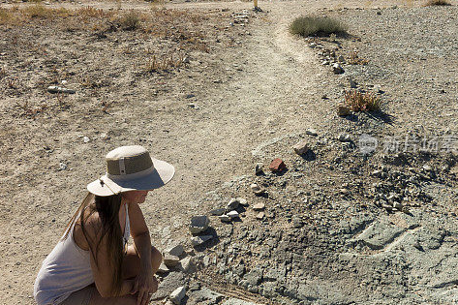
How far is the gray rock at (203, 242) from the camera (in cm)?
456.4
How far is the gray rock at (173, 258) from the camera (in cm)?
427.0
